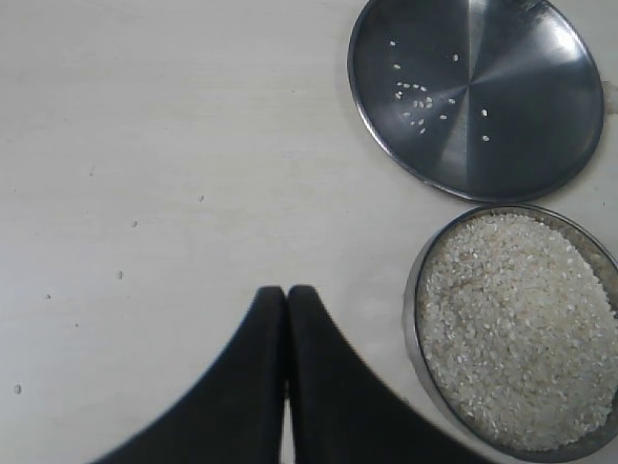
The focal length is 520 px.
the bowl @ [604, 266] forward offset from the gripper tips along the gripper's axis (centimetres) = 18
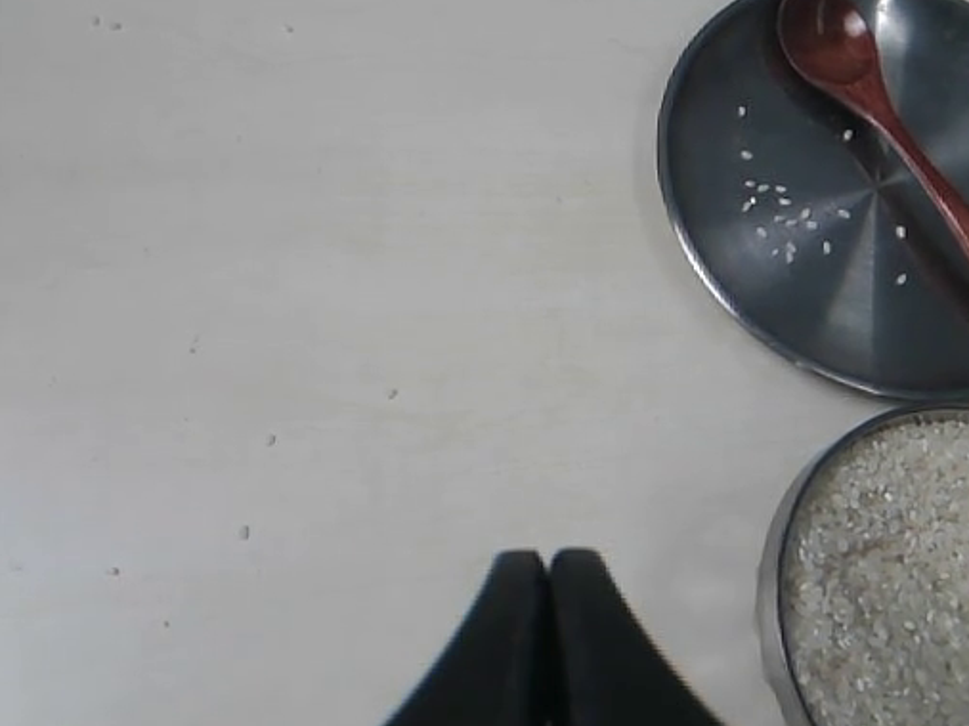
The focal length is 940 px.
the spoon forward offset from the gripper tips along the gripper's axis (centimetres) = 35
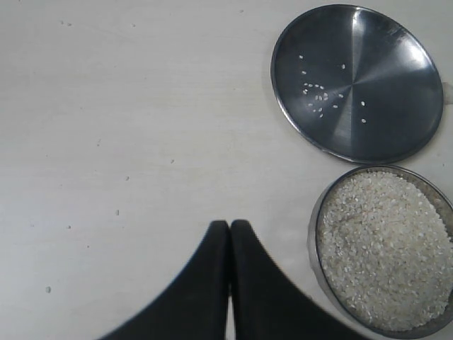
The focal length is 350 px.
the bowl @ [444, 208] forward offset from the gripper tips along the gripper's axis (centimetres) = 18
